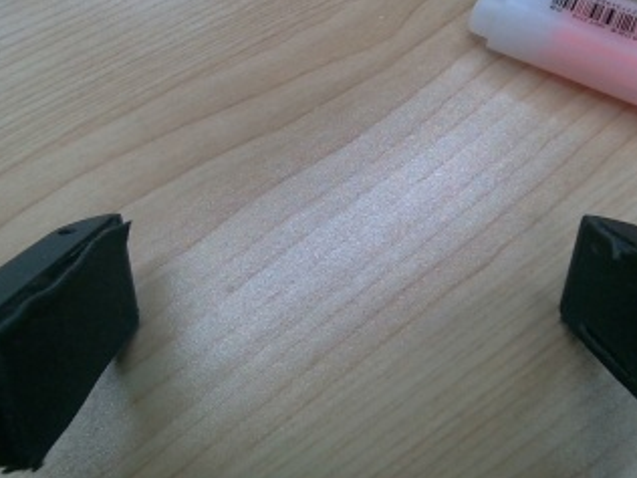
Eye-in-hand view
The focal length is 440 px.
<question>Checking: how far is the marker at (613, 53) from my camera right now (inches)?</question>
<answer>4.2 inches, roughly.</answer>
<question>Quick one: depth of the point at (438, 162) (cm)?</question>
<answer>I'd estimate 10.9 centimetres.</answer>
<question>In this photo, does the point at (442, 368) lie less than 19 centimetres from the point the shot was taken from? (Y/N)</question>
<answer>Y</answer>
